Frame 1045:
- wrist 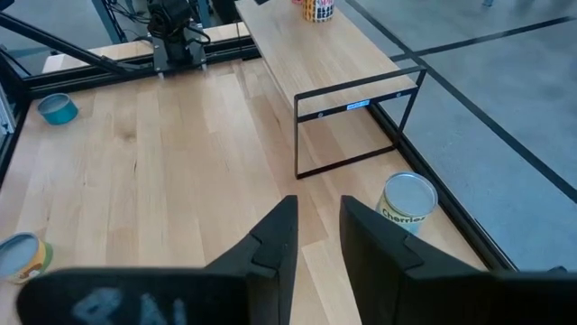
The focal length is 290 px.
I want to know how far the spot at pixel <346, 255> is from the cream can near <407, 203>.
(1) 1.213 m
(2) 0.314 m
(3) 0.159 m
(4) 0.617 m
(2) 0.314 m
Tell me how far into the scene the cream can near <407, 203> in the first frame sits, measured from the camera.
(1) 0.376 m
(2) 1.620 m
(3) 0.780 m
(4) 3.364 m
(1) 0.376 m
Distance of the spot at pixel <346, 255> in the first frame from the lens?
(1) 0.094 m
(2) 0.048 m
(1) 0.094 m
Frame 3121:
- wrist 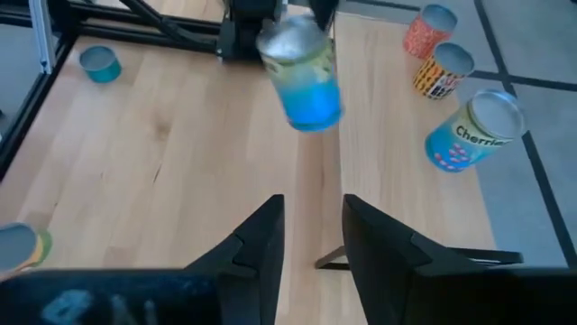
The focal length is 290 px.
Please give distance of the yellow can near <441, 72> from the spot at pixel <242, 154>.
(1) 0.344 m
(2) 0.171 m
(1) 0.344 m
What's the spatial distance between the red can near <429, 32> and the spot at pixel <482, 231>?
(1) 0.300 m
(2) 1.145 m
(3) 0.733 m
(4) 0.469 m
(1) 0.300 m
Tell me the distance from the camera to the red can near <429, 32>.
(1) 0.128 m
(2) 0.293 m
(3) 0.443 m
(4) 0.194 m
(3) 0.443 m
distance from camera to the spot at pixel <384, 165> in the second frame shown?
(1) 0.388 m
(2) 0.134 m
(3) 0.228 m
(1) 0.388 m
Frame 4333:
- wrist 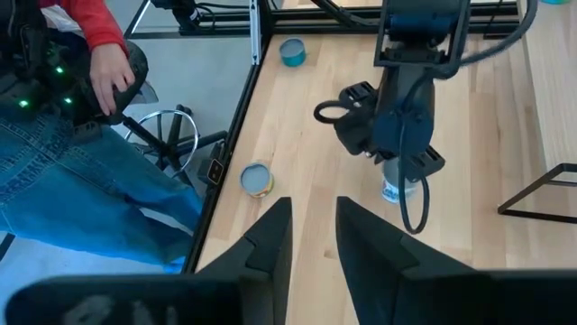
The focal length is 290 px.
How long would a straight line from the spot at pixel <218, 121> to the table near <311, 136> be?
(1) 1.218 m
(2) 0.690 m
(1) 1.218 m
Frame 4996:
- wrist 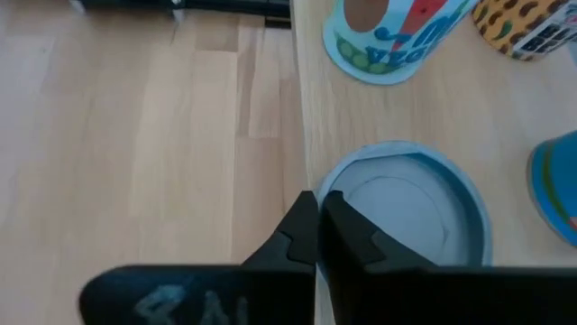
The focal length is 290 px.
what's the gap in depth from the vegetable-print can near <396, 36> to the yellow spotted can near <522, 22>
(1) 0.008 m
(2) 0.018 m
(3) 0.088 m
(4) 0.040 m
(4) 0.040 m
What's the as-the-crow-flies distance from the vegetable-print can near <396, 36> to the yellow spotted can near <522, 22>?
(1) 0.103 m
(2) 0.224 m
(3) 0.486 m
(1) 0.103 m
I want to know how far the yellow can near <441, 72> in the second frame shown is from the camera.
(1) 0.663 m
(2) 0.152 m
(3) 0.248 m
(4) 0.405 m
(4) 0.405 m
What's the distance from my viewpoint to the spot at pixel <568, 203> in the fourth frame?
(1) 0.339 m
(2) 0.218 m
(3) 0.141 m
(3) 0.141 m
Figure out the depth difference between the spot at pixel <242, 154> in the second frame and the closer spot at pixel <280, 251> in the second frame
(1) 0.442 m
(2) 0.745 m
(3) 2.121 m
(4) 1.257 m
(1) 0.442 m
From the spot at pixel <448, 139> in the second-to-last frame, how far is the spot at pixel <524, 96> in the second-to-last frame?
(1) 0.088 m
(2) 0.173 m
(2) 0.173 m
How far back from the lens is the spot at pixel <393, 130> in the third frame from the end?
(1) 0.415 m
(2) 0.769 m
(1) 0.415 m
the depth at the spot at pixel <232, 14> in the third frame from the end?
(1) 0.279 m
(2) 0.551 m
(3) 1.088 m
(2) 0.551 m
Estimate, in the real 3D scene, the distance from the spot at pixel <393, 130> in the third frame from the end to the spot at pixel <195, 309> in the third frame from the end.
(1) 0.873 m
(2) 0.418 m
(2) 0.418 m
